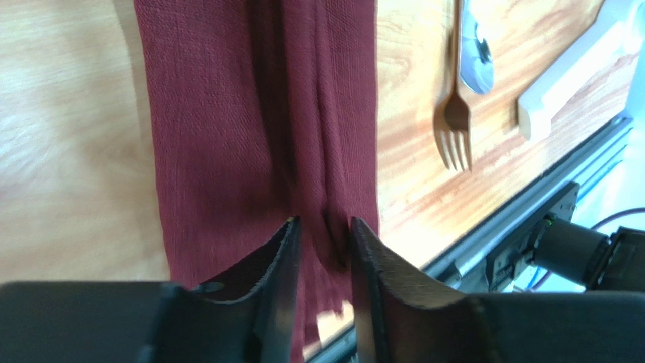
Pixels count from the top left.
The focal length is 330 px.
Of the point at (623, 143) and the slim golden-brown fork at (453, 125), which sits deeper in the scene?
the point at (623, 143)

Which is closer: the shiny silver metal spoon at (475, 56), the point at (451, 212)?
the shiny silver metal spoon at (475, 56)

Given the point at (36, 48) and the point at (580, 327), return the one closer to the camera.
the point at (580, 327)

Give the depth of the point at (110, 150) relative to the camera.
117 mm

